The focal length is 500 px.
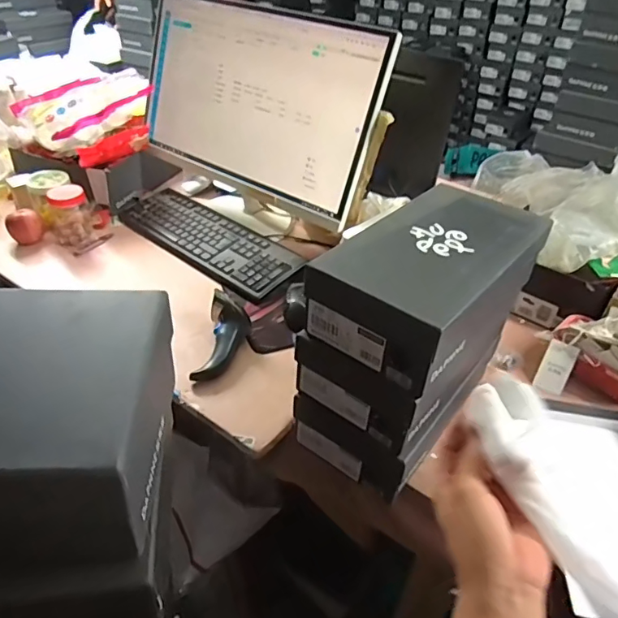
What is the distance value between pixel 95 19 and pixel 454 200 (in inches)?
74.99

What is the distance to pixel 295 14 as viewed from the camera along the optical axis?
36.08 inches

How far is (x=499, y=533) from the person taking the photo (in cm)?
35.0

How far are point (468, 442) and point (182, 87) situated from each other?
0.966 meters

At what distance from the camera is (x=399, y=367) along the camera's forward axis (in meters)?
0.510

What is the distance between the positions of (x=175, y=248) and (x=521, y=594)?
2.801 ft

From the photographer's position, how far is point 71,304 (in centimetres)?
35.3

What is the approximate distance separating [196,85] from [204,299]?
0.462 meters

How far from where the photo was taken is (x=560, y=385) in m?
0.790

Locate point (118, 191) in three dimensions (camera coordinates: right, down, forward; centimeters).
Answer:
(-44.9, -27.7, 117.3)

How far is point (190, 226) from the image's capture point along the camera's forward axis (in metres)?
1.066

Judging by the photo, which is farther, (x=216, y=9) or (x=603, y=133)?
(x=603, y=133)

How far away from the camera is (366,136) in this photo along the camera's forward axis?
0.875 meters

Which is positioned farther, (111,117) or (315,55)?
(111,117)

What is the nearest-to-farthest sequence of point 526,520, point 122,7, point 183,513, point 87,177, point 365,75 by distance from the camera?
point 526,520 → point 365,75 → point 183,513 → point 87,177 → point 122,7

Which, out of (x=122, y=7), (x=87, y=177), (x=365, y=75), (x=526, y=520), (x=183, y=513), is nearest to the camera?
(x=526, y=520)

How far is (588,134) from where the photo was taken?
1.128 m

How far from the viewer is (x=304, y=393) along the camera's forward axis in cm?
63.3

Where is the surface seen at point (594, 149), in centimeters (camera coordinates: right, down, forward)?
(62.4, -35.1, 112.4)

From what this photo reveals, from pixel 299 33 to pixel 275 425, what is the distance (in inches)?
26.70

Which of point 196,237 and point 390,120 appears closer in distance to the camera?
point 390,120

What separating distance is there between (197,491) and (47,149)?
31.79 inches

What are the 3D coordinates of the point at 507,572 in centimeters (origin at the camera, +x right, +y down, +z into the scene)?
(13.2, 17.5, 33.8)
